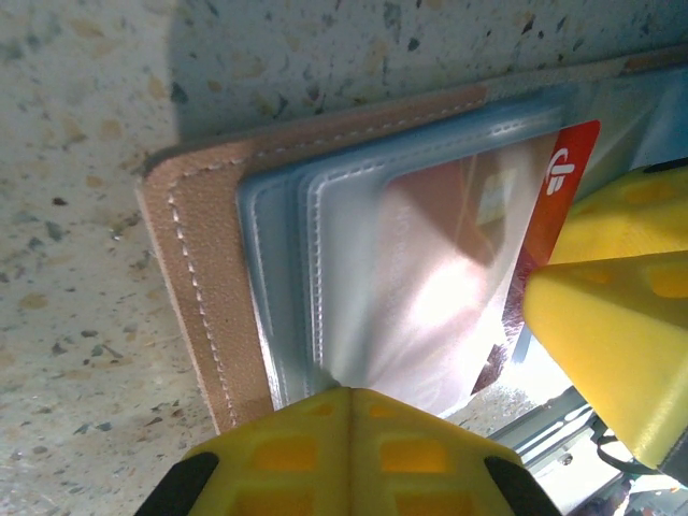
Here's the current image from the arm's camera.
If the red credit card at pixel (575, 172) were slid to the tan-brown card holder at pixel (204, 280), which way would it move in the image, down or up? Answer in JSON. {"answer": "down"}
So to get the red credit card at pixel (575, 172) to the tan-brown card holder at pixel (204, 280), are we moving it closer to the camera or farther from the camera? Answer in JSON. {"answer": "closer"}
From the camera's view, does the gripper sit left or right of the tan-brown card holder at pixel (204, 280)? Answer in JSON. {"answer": "right"}
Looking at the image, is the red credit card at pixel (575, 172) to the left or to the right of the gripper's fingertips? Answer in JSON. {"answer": "right"}
